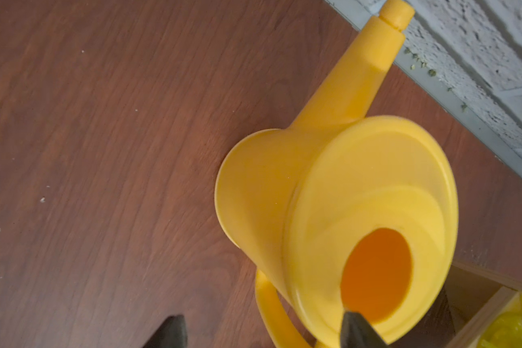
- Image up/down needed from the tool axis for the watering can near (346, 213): Up
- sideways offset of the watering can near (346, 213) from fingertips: 3 centimeters to the right
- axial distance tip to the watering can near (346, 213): 2 centimeters
